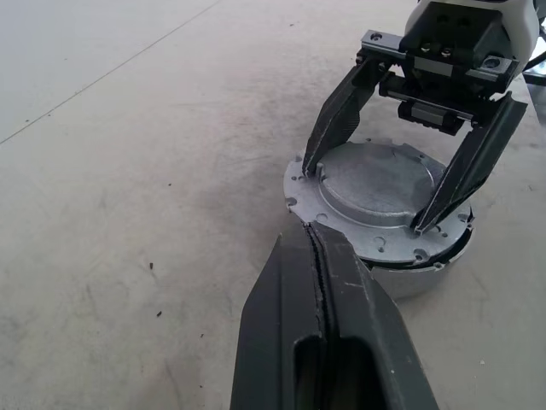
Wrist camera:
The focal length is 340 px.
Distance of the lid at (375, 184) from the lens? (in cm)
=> I'd estimate 17.1 centimeters.
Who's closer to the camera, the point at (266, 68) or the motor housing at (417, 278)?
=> The motor housing at (417, 278), it seems.
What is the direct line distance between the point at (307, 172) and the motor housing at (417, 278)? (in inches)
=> About 3.0 inches apart.
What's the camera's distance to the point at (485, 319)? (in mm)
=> 164 millimeters or so.
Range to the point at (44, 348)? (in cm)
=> The camera is 15.0 centimeters from the point at (44, 348).
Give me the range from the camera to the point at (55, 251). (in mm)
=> Somewhere near 186 millimeters.
